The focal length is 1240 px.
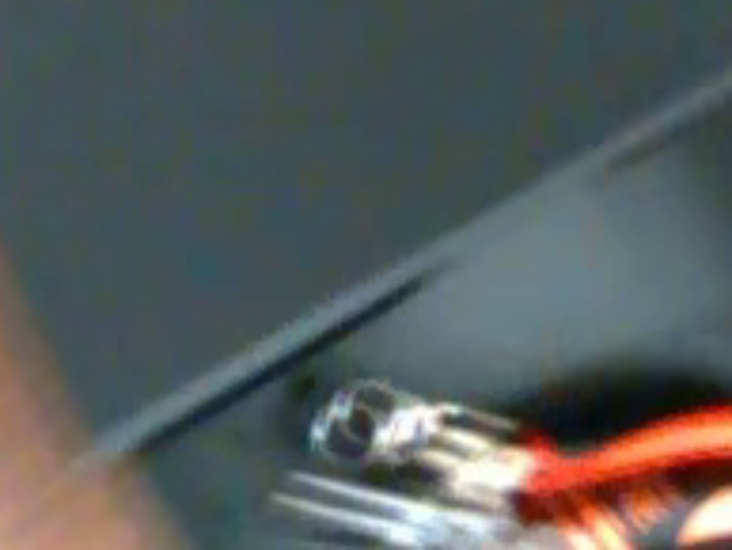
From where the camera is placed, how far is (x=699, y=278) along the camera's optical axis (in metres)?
0.342

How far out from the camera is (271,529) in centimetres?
33.7

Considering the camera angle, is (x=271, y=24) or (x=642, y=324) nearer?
(x=271, y=24)

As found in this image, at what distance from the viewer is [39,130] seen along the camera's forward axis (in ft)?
0.866

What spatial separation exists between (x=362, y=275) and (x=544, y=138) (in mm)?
46

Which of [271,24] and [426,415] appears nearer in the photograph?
[271,24]

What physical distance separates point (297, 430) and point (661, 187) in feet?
0.383

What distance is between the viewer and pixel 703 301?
1.127 feet

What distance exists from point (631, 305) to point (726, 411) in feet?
0.131

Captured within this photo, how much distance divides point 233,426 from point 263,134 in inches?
4.04

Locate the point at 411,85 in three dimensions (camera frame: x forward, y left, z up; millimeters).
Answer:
(257, -9, 40)

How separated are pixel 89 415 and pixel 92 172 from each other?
5.2 centimetres

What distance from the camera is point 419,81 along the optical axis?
10.12 inches

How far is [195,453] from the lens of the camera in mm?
332

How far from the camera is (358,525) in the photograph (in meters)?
0.320

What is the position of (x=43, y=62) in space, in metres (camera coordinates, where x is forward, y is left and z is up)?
(0.268, 0.072, 0.048)

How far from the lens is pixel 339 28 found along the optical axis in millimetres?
262

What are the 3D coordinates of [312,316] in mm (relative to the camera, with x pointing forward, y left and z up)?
(250, 11, -8)

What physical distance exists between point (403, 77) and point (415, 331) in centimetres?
9.6

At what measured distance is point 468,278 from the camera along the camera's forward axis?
0.334 metres
